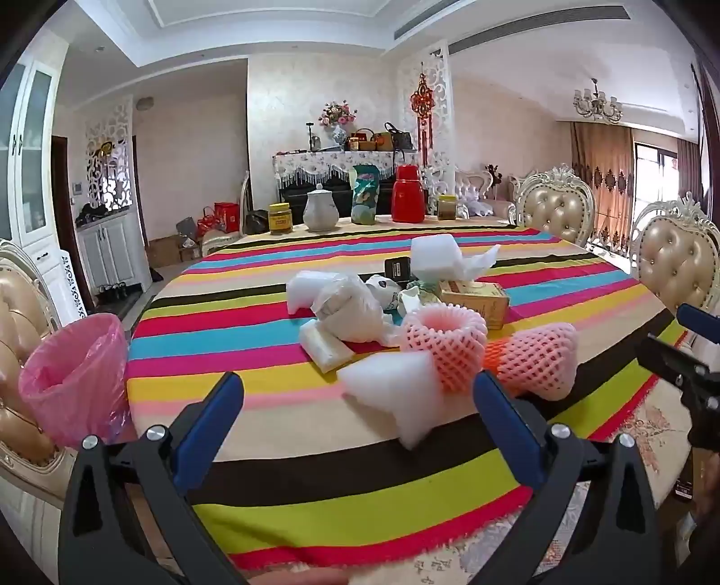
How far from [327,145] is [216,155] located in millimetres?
1829

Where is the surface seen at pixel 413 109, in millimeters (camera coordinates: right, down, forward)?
(619, -2133, 2628)

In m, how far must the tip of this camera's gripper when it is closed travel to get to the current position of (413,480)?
0.118

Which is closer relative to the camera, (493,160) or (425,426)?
(425,426)

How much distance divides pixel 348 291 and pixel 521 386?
0.205 metres

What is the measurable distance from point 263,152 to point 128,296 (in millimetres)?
2380

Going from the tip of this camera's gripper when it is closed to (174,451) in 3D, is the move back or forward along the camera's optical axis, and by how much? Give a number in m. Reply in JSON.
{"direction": "back", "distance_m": 0.067}

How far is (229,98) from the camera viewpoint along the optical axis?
9.594 ft

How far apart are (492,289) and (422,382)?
0.694ft

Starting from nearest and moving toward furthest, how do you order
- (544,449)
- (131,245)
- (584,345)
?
(544,449)
(584,345)
(131,245)

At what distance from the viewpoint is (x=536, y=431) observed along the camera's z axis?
68 millimetres

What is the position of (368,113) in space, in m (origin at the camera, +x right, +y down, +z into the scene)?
(0.104, -2.113, 2.720)

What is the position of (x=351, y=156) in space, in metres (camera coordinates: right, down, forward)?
(-0.080, -1.457, 2.654)

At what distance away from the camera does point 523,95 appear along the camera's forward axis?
3161 millimetres

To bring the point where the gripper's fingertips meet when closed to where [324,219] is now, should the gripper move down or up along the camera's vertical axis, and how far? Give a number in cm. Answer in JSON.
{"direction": "up", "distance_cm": 30.1}

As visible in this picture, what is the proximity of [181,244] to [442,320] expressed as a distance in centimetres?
424.6

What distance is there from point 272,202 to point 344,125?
1167 millimetres

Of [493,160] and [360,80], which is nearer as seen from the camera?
[360,80]

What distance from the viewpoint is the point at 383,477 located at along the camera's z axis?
0.176 m

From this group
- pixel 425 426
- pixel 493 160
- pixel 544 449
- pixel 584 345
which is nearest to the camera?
pixel 544 449

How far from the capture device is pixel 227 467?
0.175 metres

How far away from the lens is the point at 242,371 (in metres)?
0.300

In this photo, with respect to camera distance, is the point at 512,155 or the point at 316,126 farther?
the point at 512,155

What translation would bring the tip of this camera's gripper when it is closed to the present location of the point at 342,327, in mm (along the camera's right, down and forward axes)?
(-18, 0, 171)

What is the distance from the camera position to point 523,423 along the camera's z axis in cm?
7.3

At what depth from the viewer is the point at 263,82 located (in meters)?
2.226

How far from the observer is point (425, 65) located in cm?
227.2
